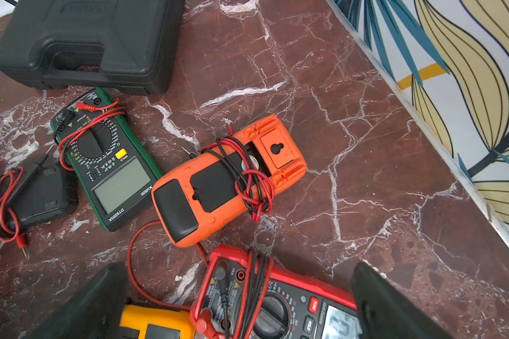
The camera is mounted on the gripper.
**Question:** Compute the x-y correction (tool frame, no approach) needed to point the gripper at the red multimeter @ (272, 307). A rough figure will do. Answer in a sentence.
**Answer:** Centering the claw on the red multimeter @ (272, 307) means moving it 0.03 metres to the right and 0.14 metres down.

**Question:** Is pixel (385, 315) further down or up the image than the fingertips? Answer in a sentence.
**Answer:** Pixel (385, 315) is further down in the image.

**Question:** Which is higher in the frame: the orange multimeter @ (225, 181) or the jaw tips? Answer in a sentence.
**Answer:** In the frame, the orange multimeter @ (225, 181) appears higher than the jaw tips.

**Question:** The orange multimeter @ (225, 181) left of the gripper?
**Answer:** yes

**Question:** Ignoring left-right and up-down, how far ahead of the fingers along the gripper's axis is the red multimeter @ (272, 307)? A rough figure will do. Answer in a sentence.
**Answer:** For the fingertips to be even with the red multimeter @ (272, 307), the arm must advance 0.07 metres.

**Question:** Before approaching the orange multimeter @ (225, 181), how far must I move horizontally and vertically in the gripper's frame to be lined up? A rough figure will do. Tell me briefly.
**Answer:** Move 0.01 metres to the left and 0.06 metres down.

